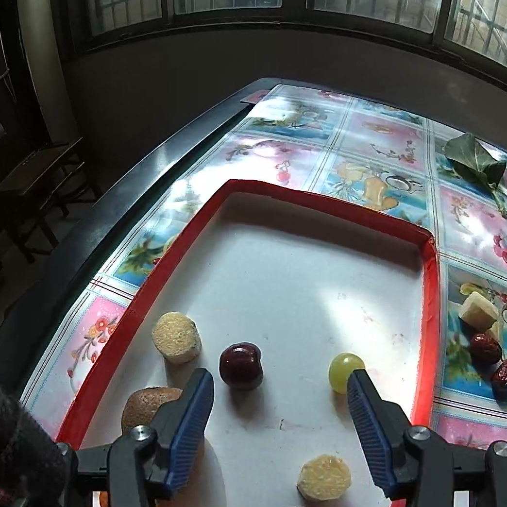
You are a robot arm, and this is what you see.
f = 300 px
Query: Should a gripper that must stay clear of the dark cherry seen at (241, 360) avoid moving right from the green grape seen at (344, 364), as seen by the camera?
Result: No
Query: Rotate the picture so its left edge becomes the top. Is the dark cherry seen at (241, 360) now below or above the brown fruit seen at (484, 349)?
Result: Above
Query: Taking horizontal pixel position as a number rising toward the right, does the brown fruit seen at (484, 349) score higher than the green grape seen at (344, 364)?
Result: Yes
